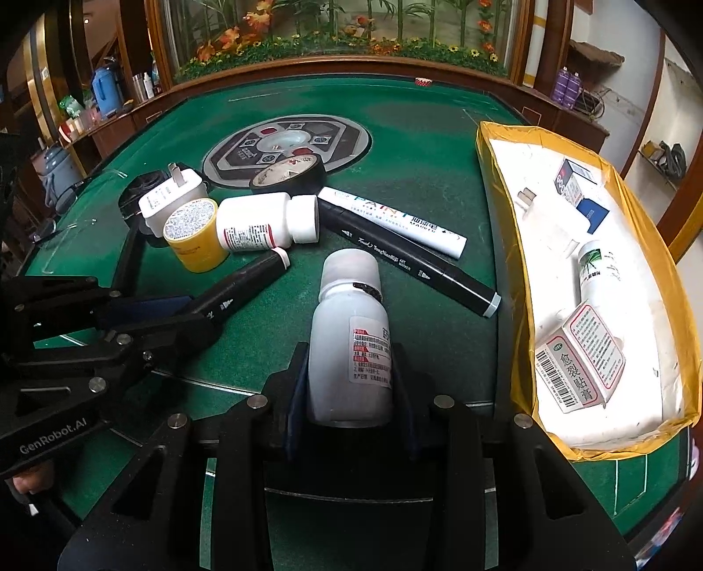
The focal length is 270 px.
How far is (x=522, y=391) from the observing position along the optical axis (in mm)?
88

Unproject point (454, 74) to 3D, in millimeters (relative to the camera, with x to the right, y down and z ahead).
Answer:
(475, -954, 865)

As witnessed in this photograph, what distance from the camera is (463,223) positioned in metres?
0.190

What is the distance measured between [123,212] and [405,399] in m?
0.276

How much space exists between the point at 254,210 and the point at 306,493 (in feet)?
0.493

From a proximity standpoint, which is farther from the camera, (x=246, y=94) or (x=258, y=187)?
(x=246, y=94)

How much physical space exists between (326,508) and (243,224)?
6.04 inches

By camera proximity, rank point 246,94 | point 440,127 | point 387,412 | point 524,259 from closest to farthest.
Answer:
1. point 387,412
2. point 524,259
3. point 440,127
4. point 246,94

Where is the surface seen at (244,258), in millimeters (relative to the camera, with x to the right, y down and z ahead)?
(-69, -20, 170)

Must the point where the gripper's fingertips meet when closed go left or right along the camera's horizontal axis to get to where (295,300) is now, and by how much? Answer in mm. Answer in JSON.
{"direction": "left", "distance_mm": 31}

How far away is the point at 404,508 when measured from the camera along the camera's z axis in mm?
88

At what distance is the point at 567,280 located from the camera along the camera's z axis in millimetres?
152

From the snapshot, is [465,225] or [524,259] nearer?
[524,259]

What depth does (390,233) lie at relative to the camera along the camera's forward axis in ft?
0.536

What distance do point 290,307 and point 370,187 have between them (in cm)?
12.6

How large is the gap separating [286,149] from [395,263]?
190 mm

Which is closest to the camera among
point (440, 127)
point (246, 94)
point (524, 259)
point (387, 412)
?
point (387, 412)

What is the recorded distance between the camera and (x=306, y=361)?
0.338 feet

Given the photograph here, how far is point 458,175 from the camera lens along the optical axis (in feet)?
0.762

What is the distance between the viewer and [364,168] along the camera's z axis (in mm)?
235

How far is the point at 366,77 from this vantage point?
487mm

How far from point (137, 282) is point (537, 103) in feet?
5.148

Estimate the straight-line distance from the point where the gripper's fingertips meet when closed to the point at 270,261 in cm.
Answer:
7.4

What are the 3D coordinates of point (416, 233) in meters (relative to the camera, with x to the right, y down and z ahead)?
(0.043, -0.035, 0.166)

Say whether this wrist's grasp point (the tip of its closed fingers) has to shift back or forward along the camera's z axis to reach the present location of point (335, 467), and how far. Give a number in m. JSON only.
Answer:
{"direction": "back", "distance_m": 0.028}

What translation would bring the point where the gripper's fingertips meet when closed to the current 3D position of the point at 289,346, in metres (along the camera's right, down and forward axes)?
(-0.032, -0.007, 0.006)

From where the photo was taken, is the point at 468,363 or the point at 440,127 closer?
the point at 468,363
